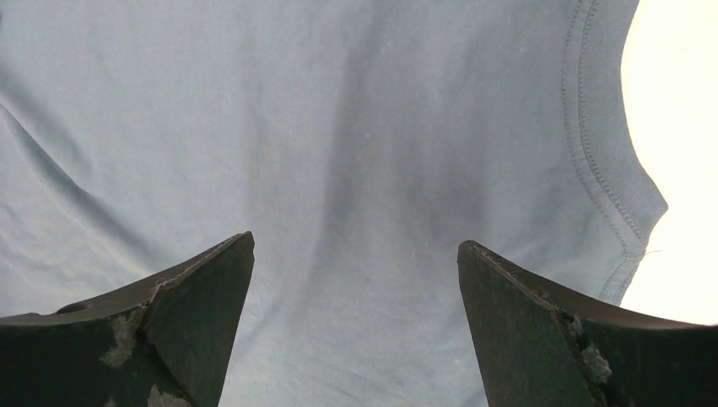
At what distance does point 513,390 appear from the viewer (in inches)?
3.75

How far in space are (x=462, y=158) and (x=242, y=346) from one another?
0.660 ft

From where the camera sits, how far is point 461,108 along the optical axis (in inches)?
8.12

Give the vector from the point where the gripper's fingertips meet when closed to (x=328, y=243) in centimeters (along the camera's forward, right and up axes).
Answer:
(8.7, -1.8, -0.8)

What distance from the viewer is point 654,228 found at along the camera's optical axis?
185 millimetres

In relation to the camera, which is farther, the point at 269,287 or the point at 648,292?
the point at 269,287

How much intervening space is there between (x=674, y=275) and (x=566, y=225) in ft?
0.18

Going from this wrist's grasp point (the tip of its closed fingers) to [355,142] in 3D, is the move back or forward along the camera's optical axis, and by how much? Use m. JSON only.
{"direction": "forward", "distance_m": 0.076}

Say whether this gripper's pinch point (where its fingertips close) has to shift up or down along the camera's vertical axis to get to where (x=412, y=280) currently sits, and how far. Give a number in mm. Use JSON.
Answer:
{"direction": "down", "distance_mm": 29}

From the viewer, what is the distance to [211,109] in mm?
252

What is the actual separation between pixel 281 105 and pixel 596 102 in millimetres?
180

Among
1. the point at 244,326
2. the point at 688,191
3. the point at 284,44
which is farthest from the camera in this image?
the point at 244,326

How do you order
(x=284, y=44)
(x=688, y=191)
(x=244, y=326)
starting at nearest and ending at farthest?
1. (x=688, y=191)
2. (x=284, y=44)
3. (x=244, y=326)

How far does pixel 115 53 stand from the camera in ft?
0.89

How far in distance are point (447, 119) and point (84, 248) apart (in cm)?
30.4

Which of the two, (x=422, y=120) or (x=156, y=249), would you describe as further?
(x=156, y=249)

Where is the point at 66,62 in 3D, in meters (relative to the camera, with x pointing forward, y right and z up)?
(0.285, -0.232, 0.112)

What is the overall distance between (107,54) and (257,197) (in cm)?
16.4

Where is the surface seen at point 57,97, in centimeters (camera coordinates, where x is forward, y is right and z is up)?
(29.1, -24.3, 8.6)

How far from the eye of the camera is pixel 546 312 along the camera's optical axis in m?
0.08

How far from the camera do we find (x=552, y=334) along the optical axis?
0.251 feet

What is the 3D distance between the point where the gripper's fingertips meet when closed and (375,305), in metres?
0.10

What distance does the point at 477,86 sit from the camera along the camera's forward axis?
202 millimetres

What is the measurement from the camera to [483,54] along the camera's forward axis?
200mm

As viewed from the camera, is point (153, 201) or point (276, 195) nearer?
point (276, 195)

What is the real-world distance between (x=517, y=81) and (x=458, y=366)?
0.552 ft

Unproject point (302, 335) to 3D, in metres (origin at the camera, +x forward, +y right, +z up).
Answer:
(0.250, -0.040, -0.089)
